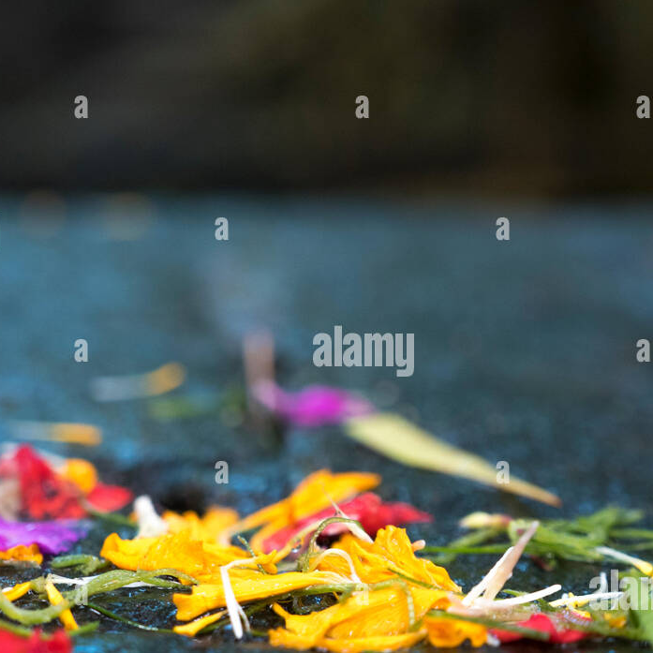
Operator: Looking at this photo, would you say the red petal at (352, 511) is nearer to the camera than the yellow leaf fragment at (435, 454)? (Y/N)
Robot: Y
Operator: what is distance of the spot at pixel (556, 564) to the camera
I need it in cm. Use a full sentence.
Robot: The camera is separated from the spot at pixel (556, 564) by 29.5 centimetres.
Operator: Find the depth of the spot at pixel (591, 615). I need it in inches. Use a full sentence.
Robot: Measured from the camera, the spot at pixel (591, 615) is 10.3 inches away.
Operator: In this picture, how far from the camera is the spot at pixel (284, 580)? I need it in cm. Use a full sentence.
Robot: The distance between the lens and the spot at pixel (284, 580) is 26.3 centimetres.
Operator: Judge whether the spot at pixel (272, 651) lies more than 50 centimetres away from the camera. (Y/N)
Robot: N
